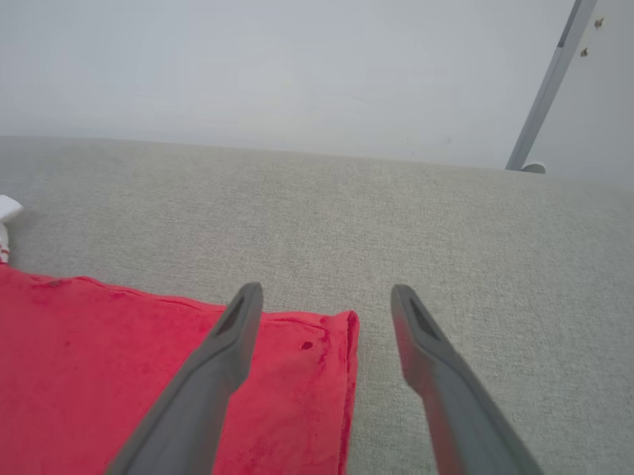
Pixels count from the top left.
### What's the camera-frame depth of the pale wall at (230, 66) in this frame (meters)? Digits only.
0.486

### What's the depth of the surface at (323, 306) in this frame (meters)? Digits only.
0.226

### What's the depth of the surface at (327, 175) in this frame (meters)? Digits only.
0.350

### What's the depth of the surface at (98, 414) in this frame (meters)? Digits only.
0.176

